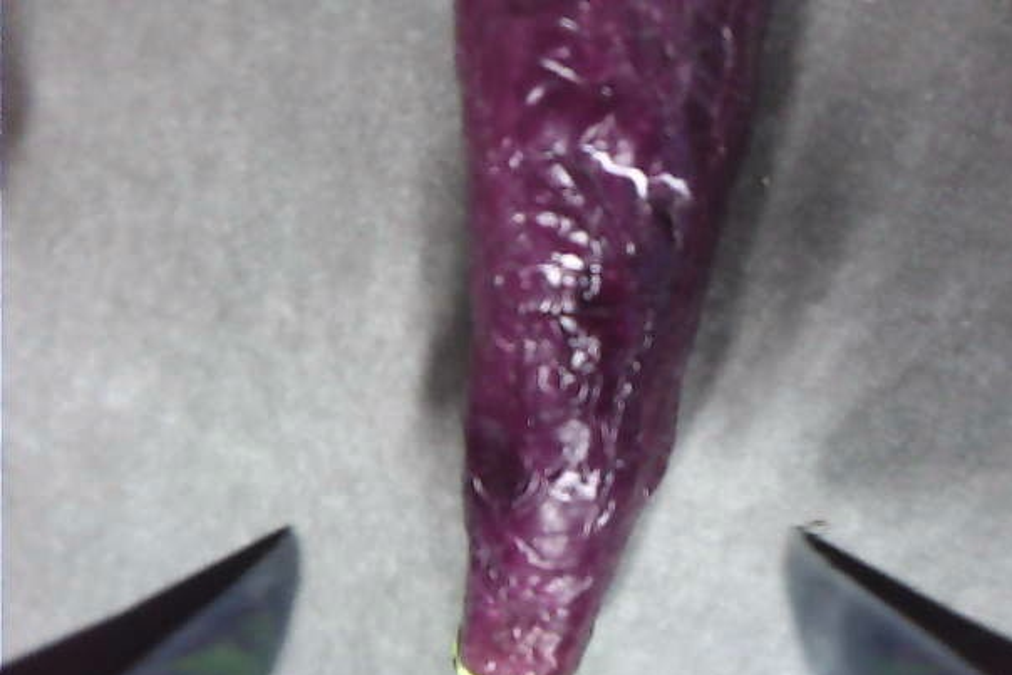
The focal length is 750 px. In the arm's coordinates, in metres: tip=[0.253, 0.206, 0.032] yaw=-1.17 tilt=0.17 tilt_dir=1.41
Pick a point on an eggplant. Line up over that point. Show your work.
Eggplant: pixel (605, 108)
Spot straight below the gripper: (548, 545)
Offset right in the image: about 0.008 m
Offset up in the image: about 0.070 m
Image right, in the arm's axes = (cos(yaw), sin(yaw)) = (cos(-1.17), sin(-1.17)) = (0.390, -0.921)
Image up, in the arm's axes = (-sin(yaw), cos(yaw)) = (0.921, 0.390)
Move = offset right * image right + offset up * image up = 0.008 * (0.390, -0.921) + 0.070 * (0.921, 0.390) = (0.068, 0.020) m
New position = tip + move = (0.253, 0.206) + (0.068, 0.020) = (0.321, 0.226) m
Length of the move = sqrt(0.068^2 + 0.020^2) = 0.071 m
Lined up already (within 0.02 m)? 0.071 >= 0.02, so no
